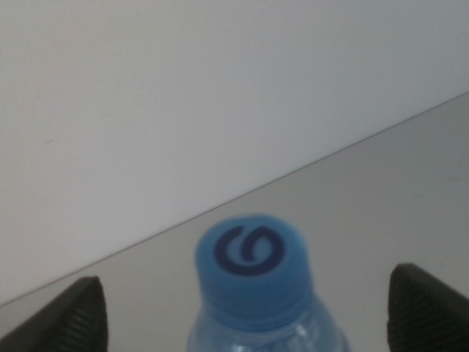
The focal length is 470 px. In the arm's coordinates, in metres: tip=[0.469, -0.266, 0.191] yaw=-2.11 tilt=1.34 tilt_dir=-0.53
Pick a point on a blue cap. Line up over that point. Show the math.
Blue cap: pixel (252, 261)
Where the gripper would land: below the image
Offset right in the image ≈ 0.001 m
Offset up in the image ≈ 0.181 m
Image right, in the arm's axes = (cos(yaw), sin(yaw)) = (cos(-2.11), sin(-2.11)) = (-0.513, -0.858)
Image up, in the arm's axes = (-sin(yaw), cos(yaw)) = (0.858, -0.513)
Move = offset right · image right + offset up · image up = 0.001 · (-0.513, -0.858) + 0.181 · (0.858, -0.513) = (0.155, -0.094) m
Goal = tip + move = (0.469, -0.266) + (0.155, -0.094) = (0.624, -0.360) m
Length of the move = √(0.155² + (-0.094)²) = 0.181 m
Already lined up (within 0.02 m)? 0.181 ≥ 0.02, so no
